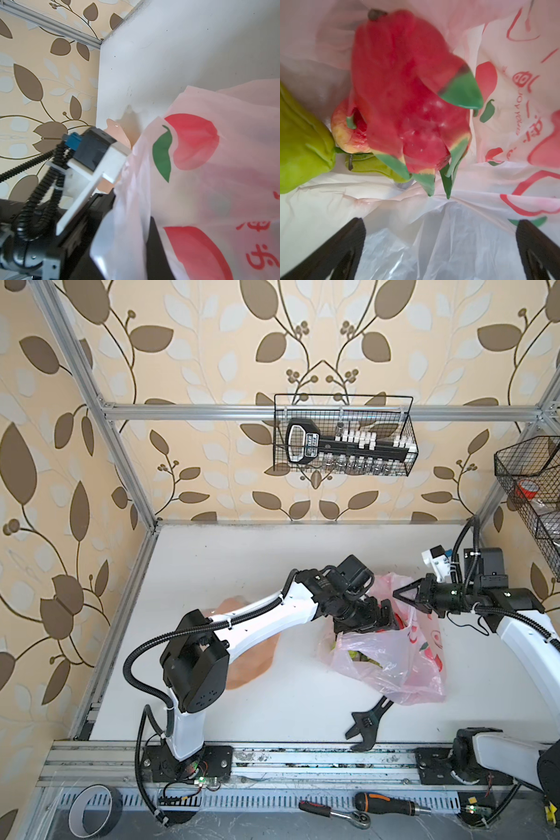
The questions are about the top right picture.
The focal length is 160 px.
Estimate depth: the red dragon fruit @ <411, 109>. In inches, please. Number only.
3.8

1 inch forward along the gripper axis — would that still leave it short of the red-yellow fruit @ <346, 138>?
yes

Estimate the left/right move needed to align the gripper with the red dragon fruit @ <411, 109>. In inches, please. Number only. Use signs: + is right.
-0.7

